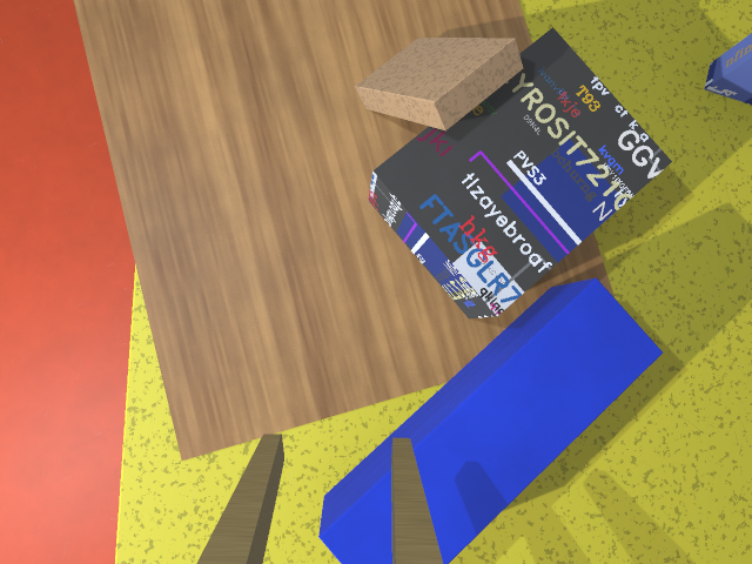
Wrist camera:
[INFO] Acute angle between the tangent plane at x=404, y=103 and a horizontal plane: 90°
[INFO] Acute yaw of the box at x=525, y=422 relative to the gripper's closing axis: 43°
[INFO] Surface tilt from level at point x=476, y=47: 49°
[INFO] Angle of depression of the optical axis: 83°
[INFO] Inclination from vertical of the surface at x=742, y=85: 0°
